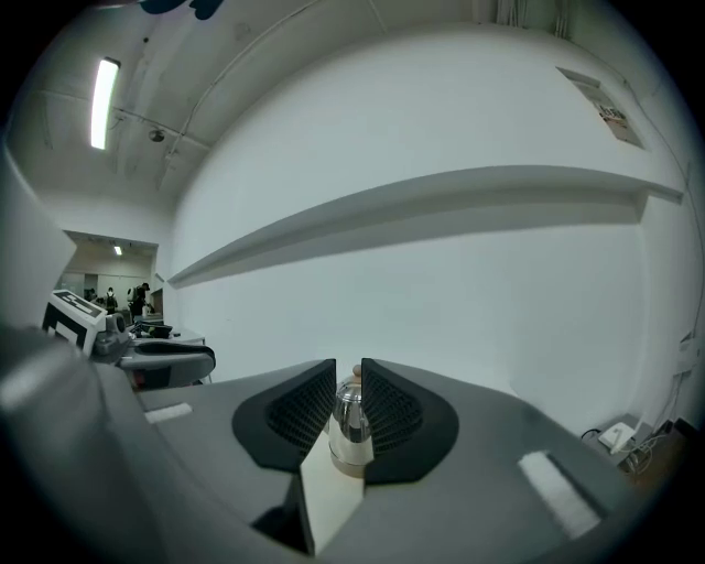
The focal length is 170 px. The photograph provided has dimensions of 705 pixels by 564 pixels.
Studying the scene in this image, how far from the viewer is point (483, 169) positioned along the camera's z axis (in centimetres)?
35.8

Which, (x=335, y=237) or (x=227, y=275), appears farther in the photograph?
(x=227, y=275)

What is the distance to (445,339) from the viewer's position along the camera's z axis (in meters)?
0.514

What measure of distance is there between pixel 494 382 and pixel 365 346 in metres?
0.503

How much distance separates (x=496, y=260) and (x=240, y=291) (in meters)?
1.378

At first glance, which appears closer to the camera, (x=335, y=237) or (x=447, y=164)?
(x=447, y=164)

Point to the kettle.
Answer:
[350, 423]

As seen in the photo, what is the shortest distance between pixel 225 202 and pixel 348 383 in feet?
4.178

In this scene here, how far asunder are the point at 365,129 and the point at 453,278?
639 mm

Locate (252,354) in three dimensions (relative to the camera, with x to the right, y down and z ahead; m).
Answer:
(-0.654, 0.486, 0.936)

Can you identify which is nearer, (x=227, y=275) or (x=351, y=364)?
(x=351, y=364)

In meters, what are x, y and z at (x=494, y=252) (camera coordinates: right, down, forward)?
(0.479, -0.092, 0.464)

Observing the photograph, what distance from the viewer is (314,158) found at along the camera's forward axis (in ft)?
1.934

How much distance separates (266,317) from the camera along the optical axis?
0.883 m

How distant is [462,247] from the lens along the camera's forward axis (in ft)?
1.678

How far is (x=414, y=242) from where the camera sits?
1.906 ft

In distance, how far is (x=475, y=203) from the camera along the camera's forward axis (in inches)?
19.41

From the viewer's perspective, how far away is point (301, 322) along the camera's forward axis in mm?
772
